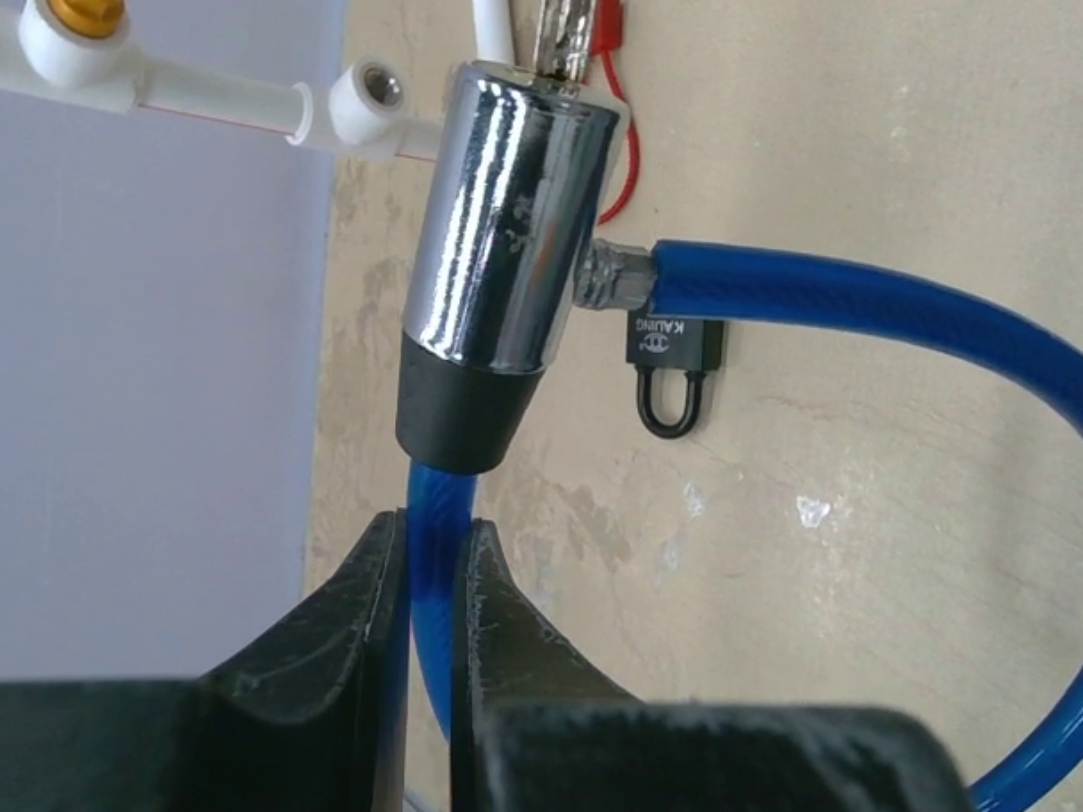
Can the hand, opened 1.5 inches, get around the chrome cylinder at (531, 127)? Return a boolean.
true

